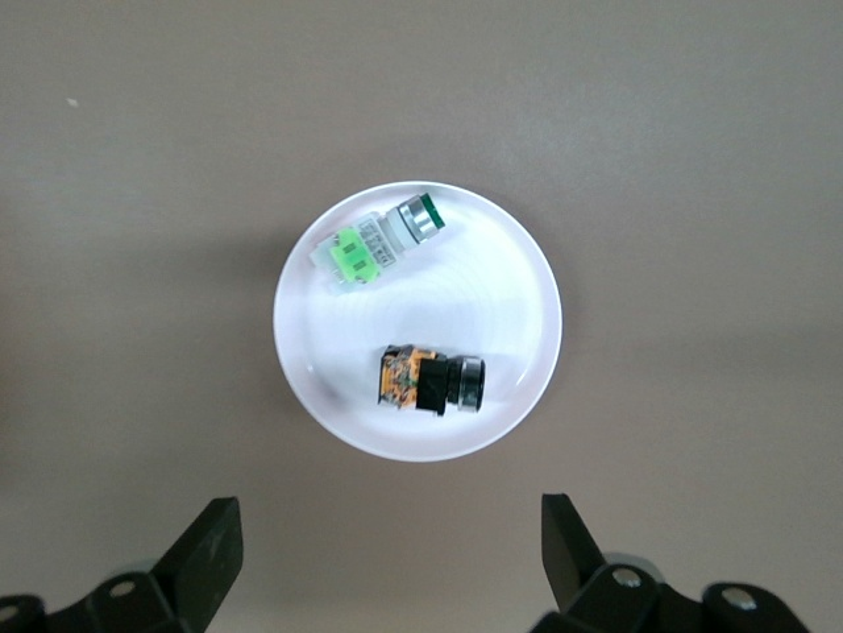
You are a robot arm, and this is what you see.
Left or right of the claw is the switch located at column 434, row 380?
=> Right.
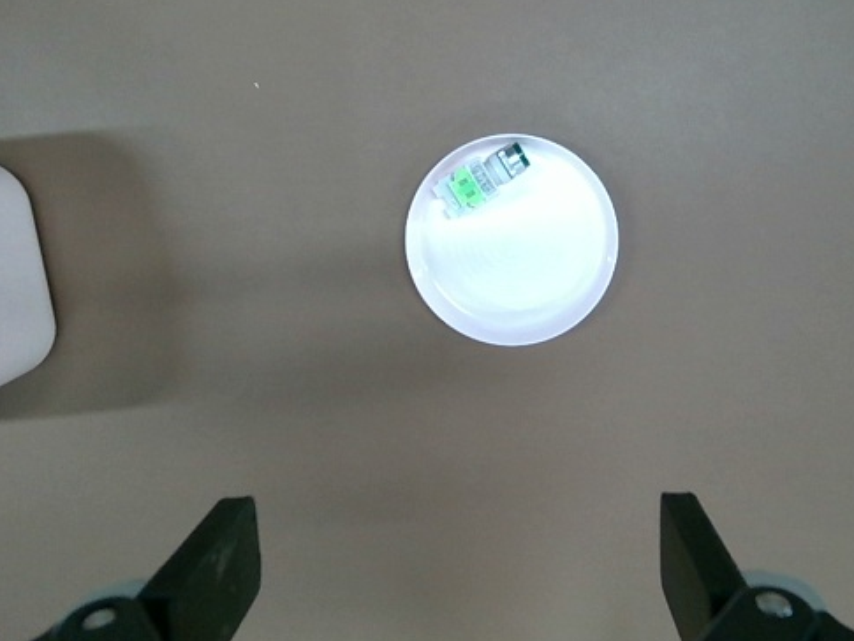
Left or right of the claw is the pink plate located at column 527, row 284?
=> Right.
